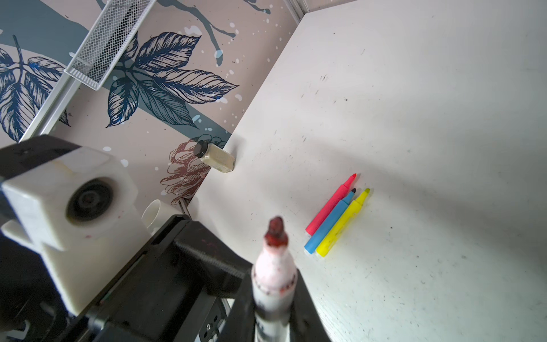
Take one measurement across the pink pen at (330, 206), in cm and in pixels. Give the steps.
Real size: about 11.7 cm
Opposite edges: (308, 233), (356, 175)
Size in the image = sqrt((356 - 308)^2 + (233 - 175)^2) = 75 px
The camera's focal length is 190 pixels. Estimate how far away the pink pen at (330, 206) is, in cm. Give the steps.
Depth = focal length * real size / size in the image = 190 * 11.7 / 75 = 29.6 cm
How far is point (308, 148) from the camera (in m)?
0.40
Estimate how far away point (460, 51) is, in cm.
28.7
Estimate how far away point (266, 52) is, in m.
0.66
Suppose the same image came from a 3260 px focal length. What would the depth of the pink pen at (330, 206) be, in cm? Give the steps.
Depth = focal length * real size / size in the image = 3260 * 11.7 / 75 = 508.6 cm
